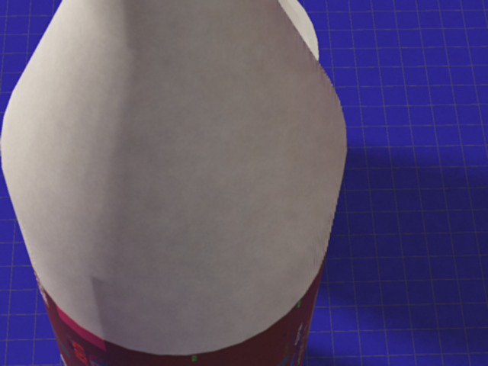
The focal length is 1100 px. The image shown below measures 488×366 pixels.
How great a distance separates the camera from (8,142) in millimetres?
233

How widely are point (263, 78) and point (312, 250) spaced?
0.173 ft

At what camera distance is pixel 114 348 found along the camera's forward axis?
258 millimetres

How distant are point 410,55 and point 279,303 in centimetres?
25.8

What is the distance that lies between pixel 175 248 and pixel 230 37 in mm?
46

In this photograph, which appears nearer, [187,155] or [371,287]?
[187,155]

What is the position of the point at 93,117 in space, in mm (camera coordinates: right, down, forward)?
(-28, -12, 202)

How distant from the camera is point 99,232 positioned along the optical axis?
0.216 metres

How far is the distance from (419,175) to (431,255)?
0.036 meters

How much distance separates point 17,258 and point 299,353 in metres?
0.161

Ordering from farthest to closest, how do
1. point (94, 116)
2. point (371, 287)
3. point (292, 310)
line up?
point (371, 287) → point (292, 310) → point (94, 116)

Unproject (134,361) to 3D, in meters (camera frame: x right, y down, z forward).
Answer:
(-0.026, 0.042, 0.260)

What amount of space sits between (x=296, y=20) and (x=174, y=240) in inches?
7.33

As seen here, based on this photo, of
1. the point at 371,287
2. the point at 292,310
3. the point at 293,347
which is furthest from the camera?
the point at 371,287

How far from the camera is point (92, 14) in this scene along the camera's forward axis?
0.623 ft

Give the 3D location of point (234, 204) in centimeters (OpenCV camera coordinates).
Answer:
(-0.2, 0.4, 21.2)

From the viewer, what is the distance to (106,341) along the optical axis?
10.07 inches

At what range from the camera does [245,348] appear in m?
0.260

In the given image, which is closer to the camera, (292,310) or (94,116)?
(94,116)

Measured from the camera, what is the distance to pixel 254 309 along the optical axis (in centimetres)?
24.3

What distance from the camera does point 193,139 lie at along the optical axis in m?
0.200

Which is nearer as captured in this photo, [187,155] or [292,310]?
[187,155]

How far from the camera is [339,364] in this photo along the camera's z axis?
412mm
